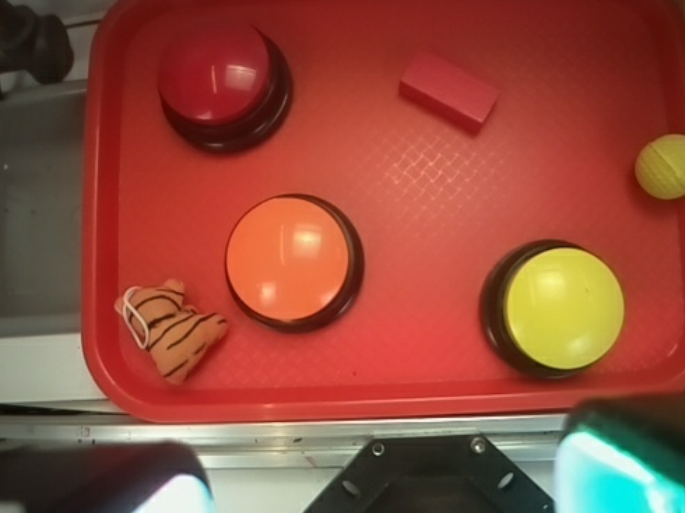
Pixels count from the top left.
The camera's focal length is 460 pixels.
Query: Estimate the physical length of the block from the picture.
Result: 2.4 inches
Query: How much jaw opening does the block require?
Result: 1.3 inches
